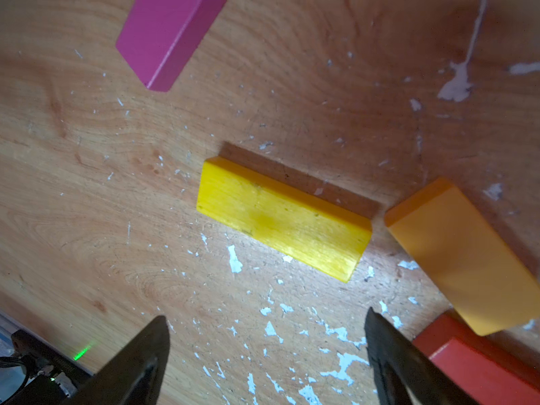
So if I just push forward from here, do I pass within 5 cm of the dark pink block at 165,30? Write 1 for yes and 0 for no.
0
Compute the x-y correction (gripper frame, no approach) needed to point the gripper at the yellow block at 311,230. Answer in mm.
right by 21, up by 24
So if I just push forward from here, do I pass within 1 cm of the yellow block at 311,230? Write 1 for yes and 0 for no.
0
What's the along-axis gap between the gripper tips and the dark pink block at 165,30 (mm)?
67
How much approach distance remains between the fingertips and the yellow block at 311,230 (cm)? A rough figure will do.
3
